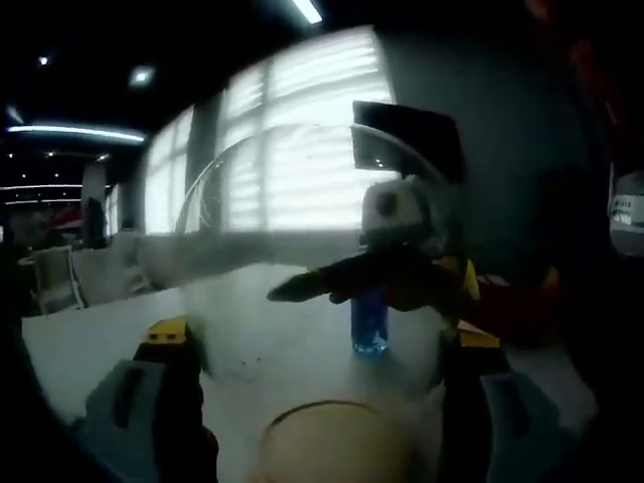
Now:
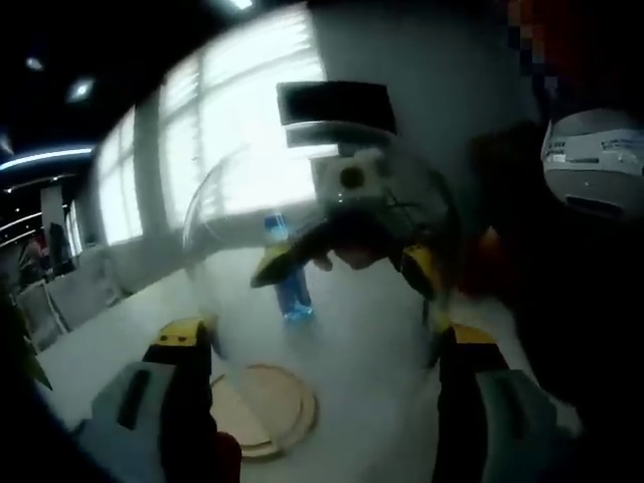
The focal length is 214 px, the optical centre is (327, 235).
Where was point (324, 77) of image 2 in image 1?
[394, 102]
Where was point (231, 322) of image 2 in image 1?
[288, 345]
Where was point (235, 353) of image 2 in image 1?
[295, 383]
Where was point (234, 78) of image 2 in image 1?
[301, 93]
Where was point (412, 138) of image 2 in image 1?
[477, 174]
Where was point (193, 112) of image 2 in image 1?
[255, 120]
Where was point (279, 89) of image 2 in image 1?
[354, 107]
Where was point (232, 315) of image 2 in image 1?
[289, 337]
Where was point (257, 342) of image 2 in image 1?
[322, 373]
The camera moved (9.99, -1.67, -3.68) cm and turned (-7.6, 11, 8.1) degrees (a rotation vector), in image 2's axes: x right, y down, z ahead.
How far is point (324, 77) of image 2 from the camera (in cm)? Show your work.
Match in image 1: (394, 102)
Lens distortion: too large to triangulate
Estimated depth: about 113.6 cm
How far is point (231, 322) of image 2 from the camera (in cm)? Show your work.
Match in image 1: (288, 345)
Lens distortion: too large to triangulate
Estimated depth: about 45.0 cm
